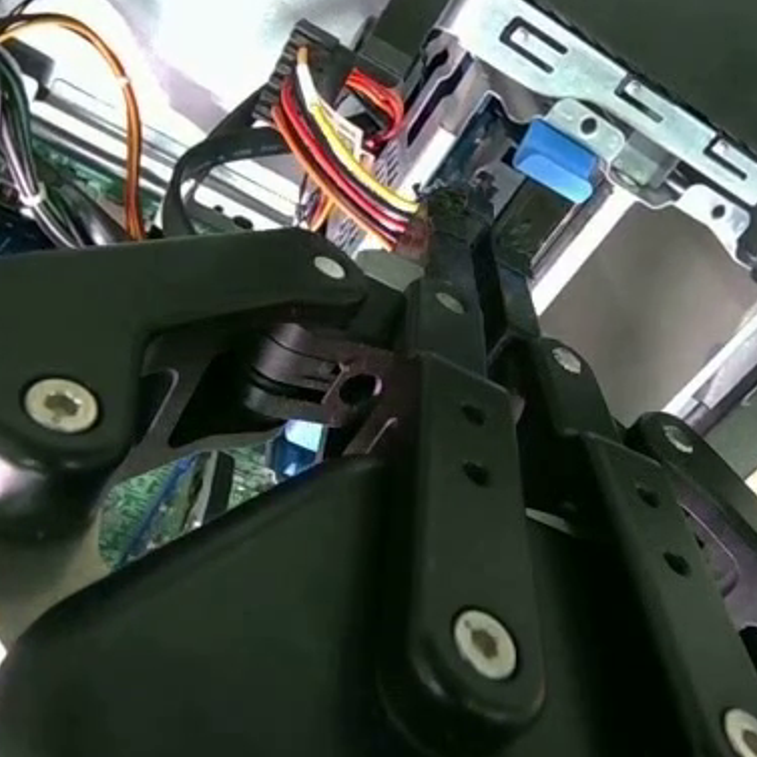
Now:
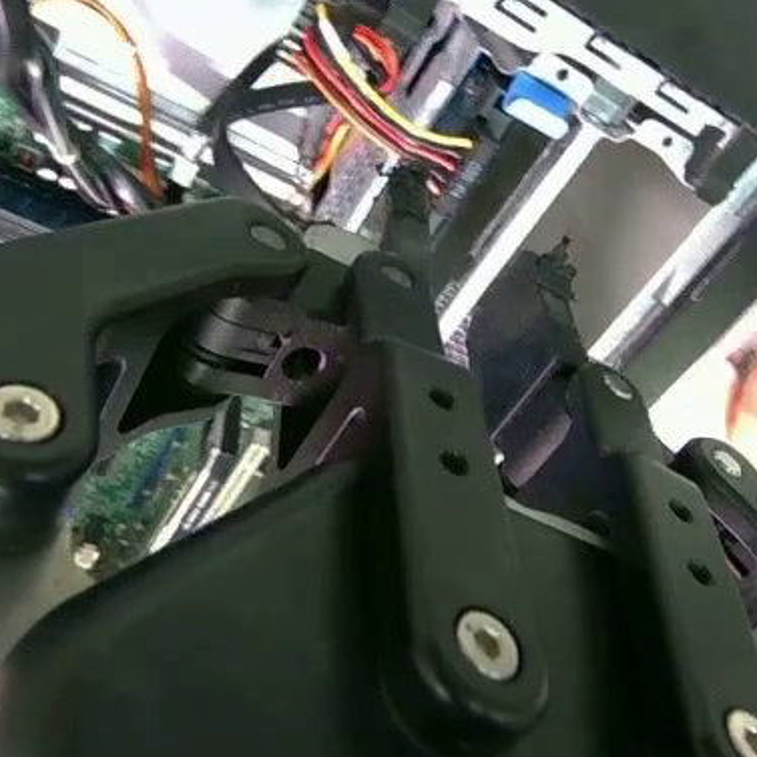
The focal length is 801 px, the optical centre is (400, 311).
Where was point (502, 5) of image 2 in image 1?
[511, 37]
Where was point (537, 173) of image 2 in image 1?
[556, 243]
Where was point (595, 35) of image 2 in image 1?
[628, 78]
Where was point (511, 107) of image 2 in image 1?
[523, 163]
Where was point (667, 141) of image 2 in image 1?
[718, 210]
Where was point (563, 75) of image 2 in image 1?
[589, 126]
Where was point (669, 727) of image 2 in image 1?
on the gripper
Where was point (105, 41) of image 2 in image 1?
[97, 71]
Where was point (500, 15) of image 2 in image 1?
[508, 50]
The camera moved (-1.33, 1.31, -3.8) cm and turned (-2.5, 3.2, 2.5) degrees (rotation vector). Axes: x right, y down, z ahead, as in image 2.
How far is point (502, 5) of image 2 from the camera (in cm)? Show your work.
Match in image 1: (511, 37)
Lens distortion: small
Corrected for the turn = (511, 37) rotated by (2.5, -3.2, -2.5) degrees = (454, -5)
Shift in x = 454 − 502 = -48 px
Pixels from centre = 454 − 400 = 54 px
Depth = (focal length × move right − pixels from centre × move ahead) / shift = (801 × (-1.33) − 54 × (-3.8)) / (-48) = (-1065.33 − (-205.2)) / (-48) = -860.13 / (-48) = 17.9 cm
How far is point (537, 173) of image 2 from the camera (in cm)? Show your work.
Match in image 1: (556, 243)
Lens distortion: small
Corrected for the turn = (556, 243) rotated by (2.5, -3.2, -2.5) degrees = (507, 203)
Shift in x = 507 − 537 = -30 px
Pixels from centre = 507 − 400 = 107 px
Depth = (focal length × move right − pixels from centre × move ahead) / shift = (801 × (-1.33) − 107 × (-3.8)) / (-30) = (-1065.33 − (-406.6)) / (-30) = -658.73 / (-30) = 22.0 cm
